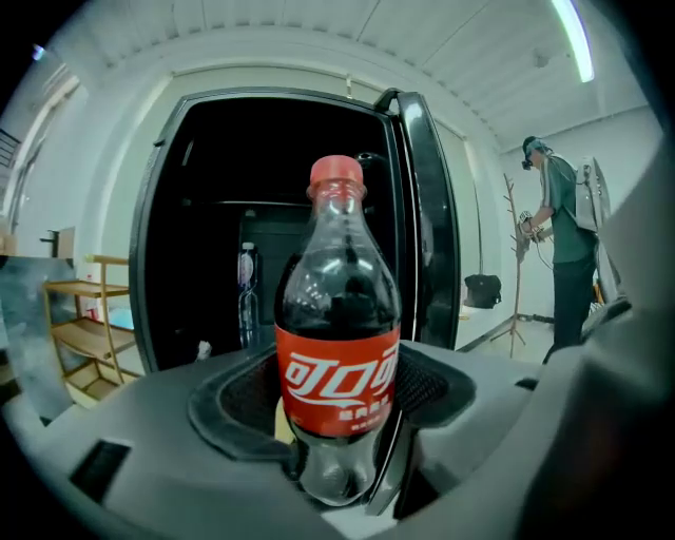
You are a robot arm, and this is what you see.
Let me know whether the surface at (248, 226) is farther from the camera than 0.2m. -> yes
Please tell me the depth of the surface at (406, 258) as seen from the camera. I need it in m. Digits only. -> 0.188
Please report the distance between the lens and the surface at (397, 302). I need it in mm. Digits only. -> 71
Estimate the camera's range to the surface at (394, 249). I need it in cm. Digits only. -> 19.5
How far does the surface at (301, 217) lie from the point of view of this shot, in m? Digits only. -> 0.490
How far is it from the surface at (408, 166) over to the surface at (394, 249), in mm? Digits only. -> 117
